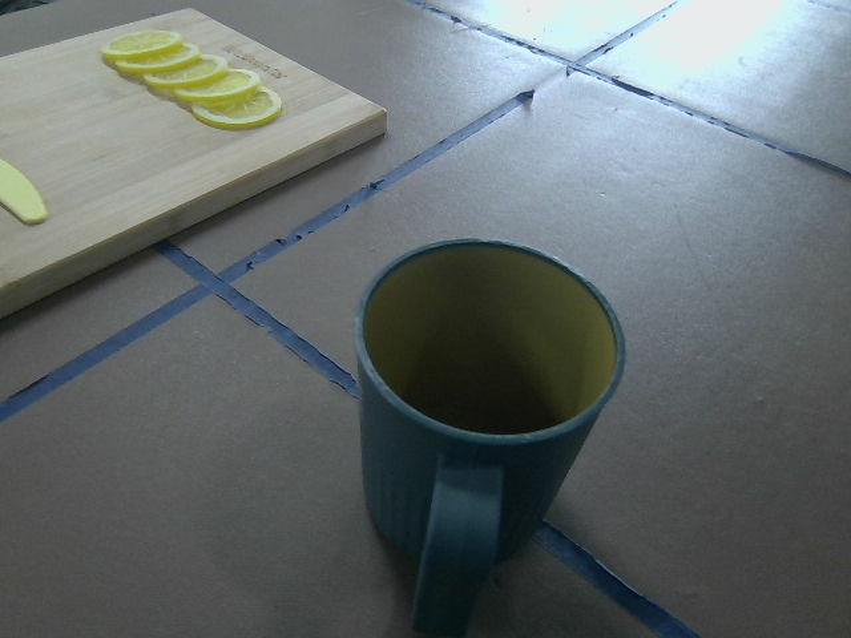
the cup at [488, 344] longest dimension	4.7 in
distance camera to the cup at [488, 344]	9.7 in
